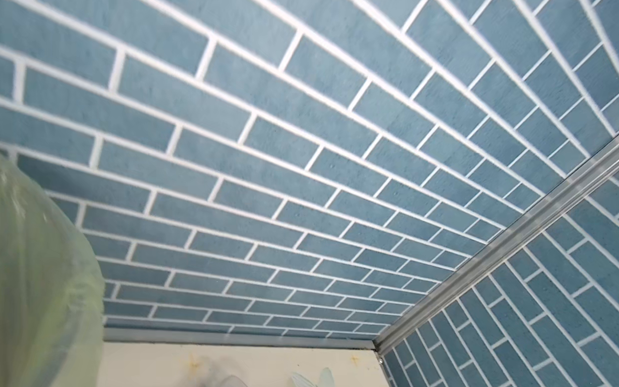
The nearer to the camera, of pixel (373, 362) and pixel (344, 30), is pixel (344, 30).
From the lens, pixel (448, 73) is about 40.7 cm away.
Comparing pixel (329, 138) and pixel (182, 77), the smaller distance from the camera belongs to pixel (182, 77).
Of pixel (493, 351) and pixel (354, 106), the camera is farther from pixel (493, 351).
The real-world distance between pixel (344, 30) and pixel (448, 73) is approximately 14.2 cm.
